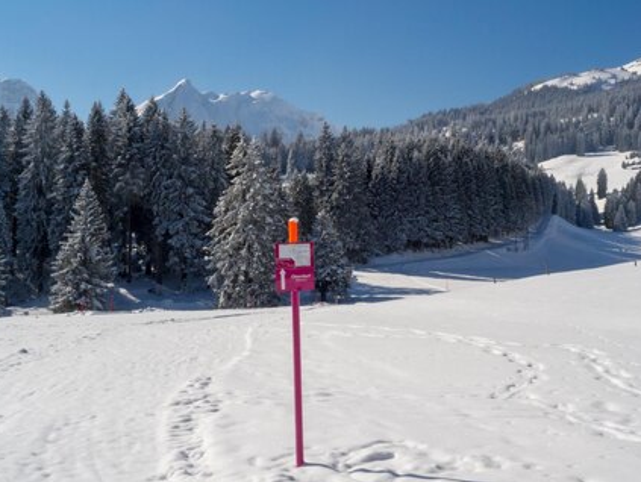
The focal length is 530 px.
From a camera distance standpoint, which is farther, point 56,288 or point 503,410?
point 56,288

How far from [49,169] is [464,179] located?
169ft

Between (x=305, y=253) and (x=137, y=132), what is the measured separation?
1822 inches

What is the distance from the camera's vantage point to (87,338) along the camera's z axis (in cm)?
1980

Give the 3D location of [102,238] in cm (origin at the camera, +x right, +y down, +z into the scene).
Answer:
(-1593, -25, 4051)

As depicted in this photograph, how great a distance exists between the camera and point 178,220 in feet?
153

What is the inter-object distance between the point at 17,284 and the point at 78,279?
470 inches

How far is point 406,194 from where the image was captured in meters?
65.3

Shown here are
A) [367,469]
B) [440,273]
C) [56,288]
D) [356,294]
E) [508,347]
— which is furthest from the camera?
[440,273]

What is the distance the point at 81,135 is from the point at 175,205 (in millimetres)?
10451

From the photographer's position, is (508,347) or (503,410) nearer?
(503,410)

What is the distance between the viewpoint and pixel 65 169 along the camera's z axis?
1782 inches

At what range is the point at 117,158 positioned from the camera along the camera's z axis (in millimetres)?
48240

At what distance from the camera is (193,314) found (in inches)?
1118

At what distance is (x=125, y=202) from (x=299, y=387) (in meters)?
45.8

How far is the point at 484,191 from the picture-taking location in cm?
7640

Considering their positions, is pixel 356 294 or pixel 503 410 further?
pixel 356 294

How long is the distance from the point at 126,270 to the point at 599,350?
42.4 metres

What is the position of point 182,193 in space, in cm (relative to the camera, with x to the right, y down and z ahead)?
(-1196, -426, 4727)

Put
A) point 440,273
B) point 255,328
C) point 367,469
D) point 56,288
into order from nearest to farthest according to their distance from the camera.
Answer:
point 367,469, point 255,328, point 56,288, point 440,273

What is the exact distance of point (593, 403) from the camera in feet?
28.7

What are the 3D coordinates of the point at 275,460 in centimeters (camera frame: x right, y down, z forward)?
(-54, 272, 682)

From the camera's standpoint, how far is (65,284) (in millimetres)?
36407
